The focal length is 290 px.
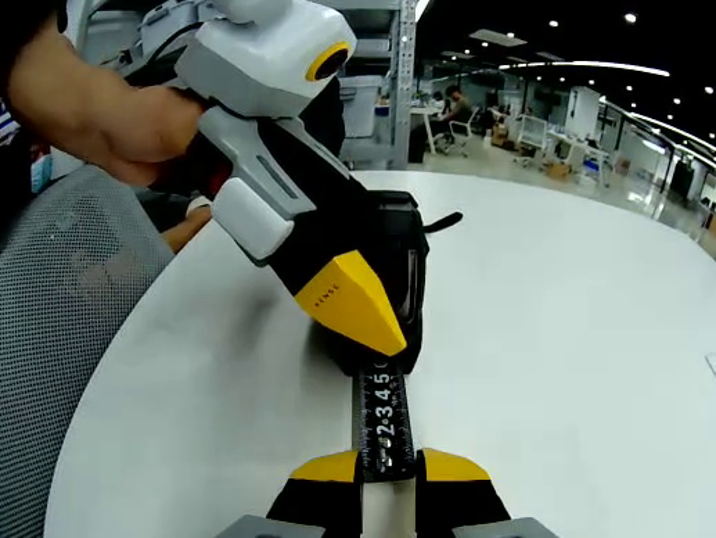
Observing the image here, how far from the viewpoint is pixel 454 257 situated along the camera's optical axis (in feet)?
0.87

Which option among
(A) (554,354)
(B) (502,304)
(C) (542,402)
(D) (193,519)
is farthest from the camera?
(B) (502,304)

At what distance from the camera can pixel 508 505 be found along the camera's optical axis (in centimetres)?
8.9

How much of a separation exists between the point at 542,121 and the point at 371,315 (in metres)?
5.21

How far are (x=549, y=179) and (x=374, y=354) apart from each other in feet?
14.20

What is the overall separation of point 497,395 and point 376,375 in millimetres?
73

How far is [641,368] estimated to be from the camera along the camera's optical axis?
139mm

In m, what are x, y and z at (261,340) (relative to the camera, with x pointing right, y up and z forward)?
(-0.067, -0.046, 0.187)

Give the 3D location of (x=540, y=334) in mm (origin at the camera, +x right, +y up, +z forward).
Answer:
(132, -45, 180)

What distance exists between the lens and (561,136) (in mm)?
3483

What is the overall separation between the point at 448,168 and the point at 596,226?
11.029 ft

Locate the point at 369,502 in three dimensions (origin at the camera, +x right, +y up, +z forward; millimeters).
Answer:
(2, -103, 100)

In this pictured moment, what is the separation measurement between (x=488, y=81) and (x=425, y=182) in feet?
18.77

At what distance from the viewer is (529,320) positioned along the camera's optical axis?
0.19 meters

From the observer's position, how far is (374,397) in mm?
127

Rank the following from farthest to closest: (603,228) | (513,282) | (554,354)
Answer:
(603,228) > (513,282) > (554,354)

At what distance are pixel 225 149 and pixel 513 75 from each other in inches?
244.76

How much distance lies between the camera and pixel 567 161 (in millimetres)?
3413

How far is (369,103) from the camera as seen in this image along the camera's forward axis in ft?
3.30

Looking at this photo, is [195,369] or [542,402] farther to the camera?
[195,369]

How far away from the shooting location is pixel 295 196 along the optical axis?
124 millimetres

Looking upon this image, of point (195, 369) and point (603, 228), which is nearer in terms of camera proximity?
point (195, 369)

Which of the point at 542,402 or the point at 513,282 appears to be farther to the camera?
the point at 513,282
